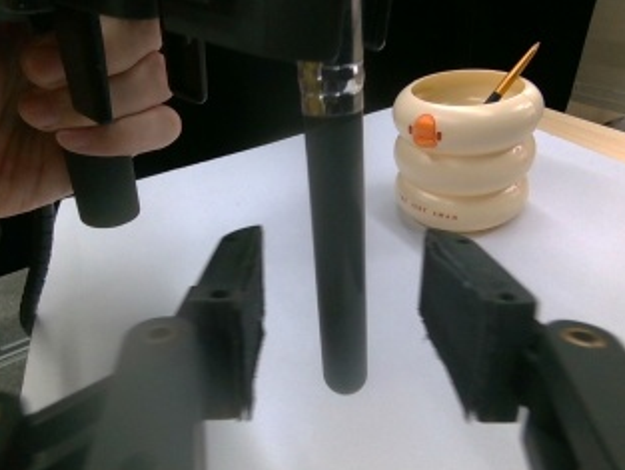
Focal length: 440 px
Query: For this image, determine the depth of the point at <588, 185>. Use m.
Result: 0.363
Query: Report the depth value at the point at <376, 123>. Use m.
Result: 0.539
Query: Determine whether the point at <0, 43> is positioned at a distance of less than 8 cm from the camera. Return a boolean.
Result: False
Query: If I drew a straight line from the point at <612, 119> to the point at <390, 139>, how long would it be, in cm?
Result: 174.5
